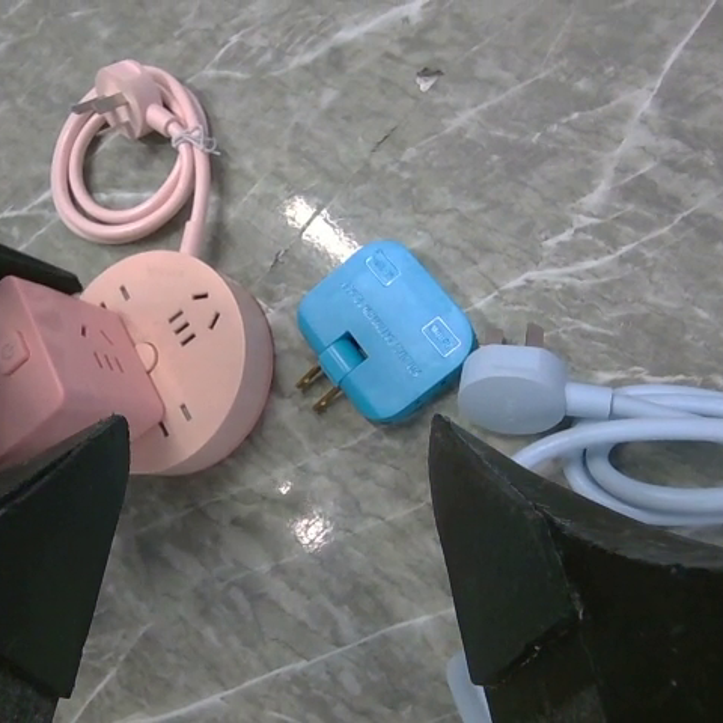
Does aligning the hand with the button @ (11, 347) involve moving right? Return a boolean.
false
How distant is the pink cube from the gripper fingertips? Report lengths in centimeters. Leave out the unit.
10.3
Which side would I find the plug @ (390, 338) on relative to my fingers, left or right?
right
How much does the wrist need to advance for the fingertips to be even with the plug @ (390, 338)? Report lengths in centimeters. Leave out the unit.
7.6
